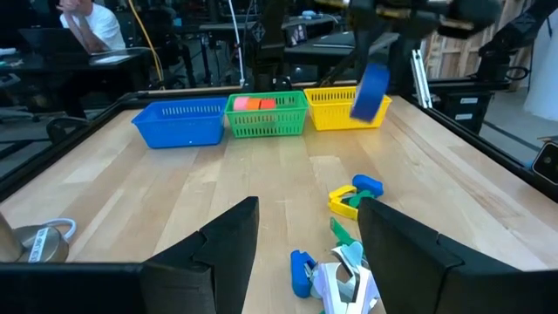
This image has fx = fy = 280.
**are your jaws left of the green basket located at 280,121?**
nope

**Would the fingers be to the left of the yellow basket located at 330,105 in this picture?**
yep

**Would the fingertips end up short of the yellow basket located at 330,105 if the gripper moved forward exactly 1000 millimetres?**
nope

